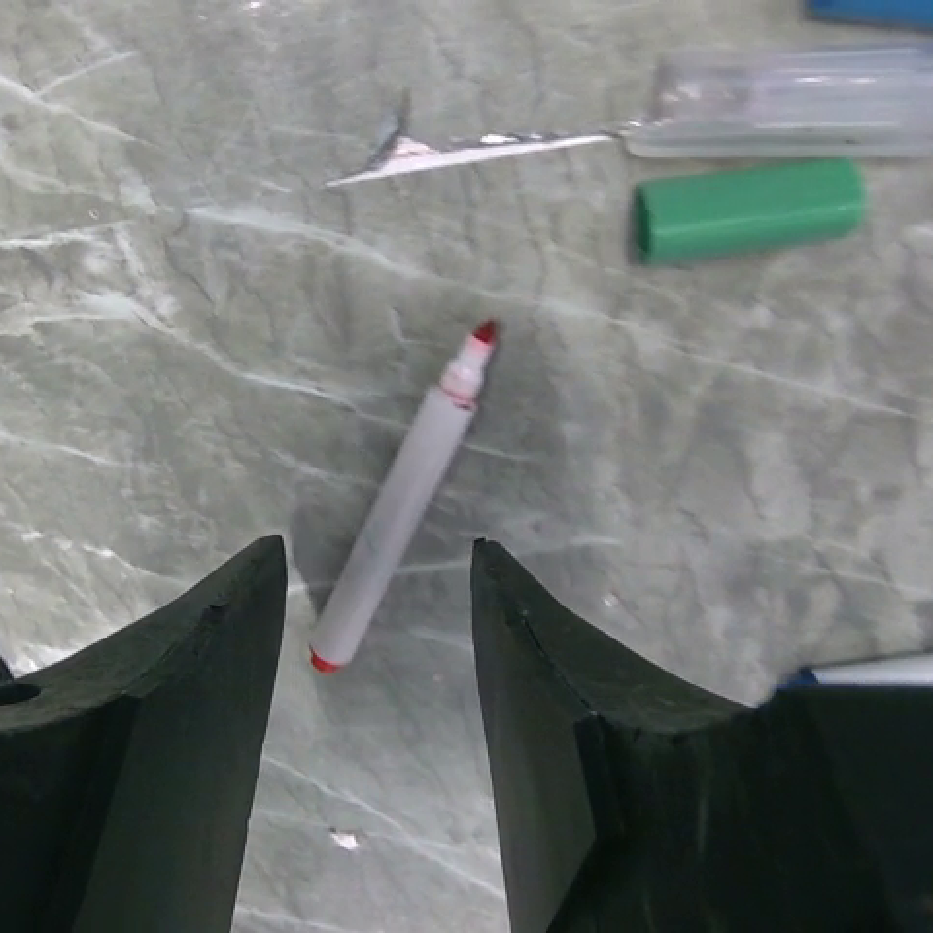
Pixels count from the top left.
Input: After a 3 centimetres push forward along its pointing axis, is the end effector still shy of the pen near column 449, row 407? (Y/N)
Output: N
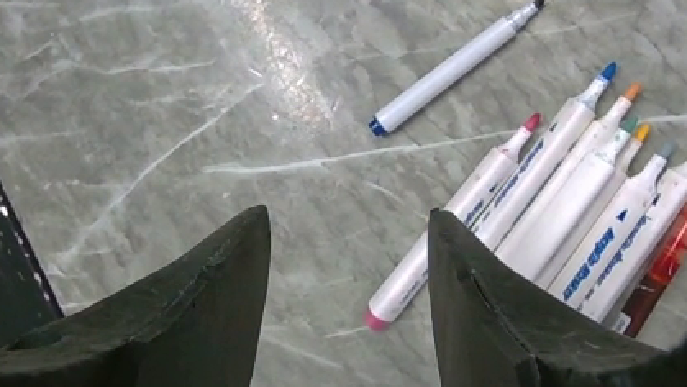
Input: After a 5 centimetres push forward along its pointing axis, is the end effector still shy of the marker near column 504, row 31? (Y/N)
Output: Y
